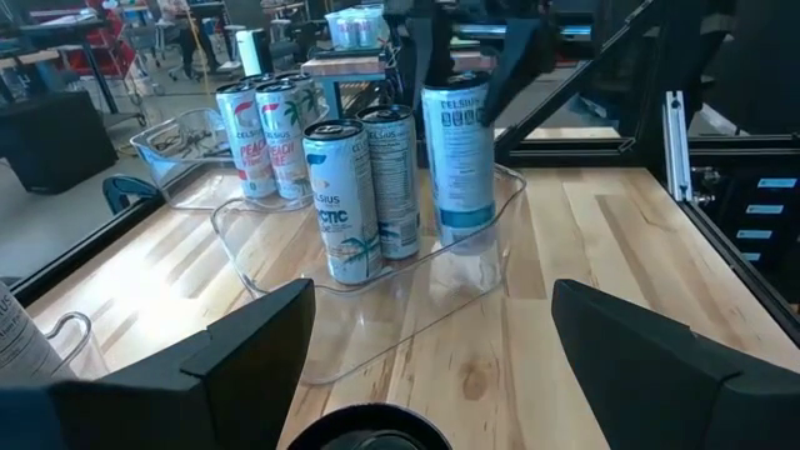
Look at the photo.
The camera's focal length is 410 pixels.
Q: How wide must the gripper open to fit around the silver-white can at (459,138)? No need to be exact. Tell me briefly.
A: It's about 5 cm across.
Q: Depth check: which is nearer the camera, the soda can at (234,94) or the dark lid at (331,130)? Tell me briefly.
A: The dark lid is nearer.
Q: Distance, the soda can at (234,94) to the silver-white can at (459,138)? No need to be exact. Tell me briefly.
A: Roughly 35 cm.
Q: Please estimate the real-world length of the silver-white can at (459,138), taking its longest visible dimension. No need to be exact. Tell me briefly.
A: Maybe 14 cm.
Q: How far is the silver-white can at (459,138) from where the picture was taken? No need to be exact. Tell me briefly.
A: 32 cm.
